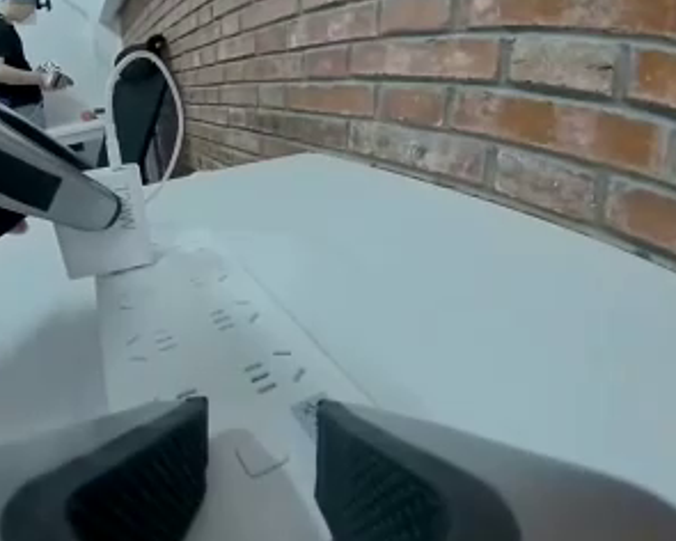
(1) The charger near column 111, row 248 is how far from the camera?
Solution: 0.174 meters
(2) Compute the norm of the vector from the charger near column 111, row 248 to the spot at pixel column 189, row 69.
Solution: 1.119 meters
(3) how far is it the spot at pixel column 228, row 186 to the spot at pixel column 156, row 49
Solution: 1.118 meters
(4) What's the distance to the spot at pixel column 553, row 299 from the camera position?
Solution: 0.243 meters
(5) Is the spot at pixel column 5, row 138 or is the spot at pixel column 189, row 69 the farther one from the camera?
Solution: the spot at pixel column 189, row 69
